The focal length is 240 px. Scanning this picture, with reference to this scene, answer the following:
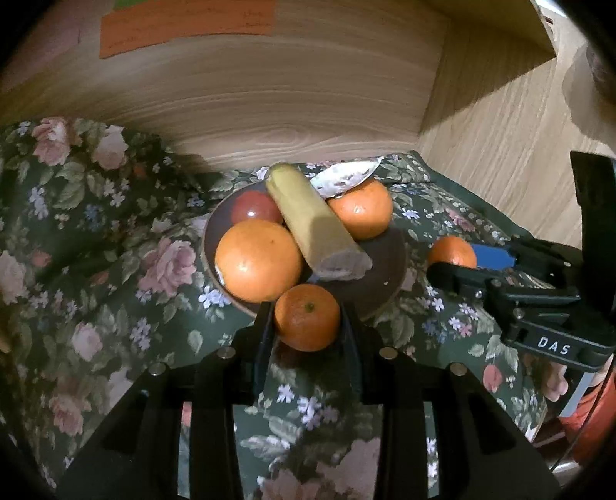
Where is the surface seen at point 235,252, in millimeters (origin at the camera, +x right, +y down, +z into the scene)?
(-46, 2, 147)

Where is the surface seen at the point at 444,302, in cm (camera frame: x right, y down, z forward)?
(13.3, 5.3, 20.0)

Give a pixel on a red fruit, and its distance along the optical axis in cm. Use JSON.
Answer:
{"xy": [256, 206], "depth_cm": 19.0}

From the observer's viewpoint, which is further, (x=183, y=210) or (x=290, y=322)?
(x=183, y=210)

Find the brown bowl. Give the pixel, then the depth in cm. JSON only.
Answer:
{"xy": [385, 275], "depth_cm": 20.3}

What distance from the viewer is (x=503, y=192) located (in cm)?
27.6

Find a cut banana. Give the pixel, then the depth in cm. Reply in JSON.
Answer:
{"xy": [308, 219], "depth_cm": 16.2}

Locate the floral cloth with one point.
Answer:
(96, 249)

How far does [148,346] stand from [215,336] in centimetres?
5.6

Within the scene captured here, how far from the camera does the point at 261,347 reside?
0.084 m

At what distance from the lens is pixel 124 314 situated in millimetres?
150

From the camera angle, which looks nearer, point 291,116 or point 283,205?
point 283,205

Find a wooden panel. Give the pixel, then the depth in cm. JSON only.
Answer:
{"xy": [269, 96], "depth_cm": 25.5}

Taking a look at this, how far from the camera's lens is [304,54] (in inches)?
8.93

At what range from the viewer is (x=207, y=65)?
191mm

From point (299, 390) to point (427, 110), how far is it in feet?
1.590

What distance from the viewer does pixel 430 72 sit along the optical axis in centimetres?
29.8

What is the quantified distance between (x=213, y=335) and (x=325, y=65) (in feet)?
1.107

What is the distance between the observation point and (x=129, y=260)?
18.0cm

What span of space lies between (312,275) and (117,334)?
177mm

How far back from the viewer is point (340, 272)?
0.164 m

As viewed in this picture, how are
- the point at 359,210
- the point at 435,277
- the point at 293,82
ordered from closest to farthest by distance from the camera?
the point at 435,277 → the point at 359,210 → the point at 293,82

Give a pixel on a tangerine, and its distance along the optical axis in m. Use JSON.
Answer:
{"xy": [307, 317], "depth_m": 0.101}
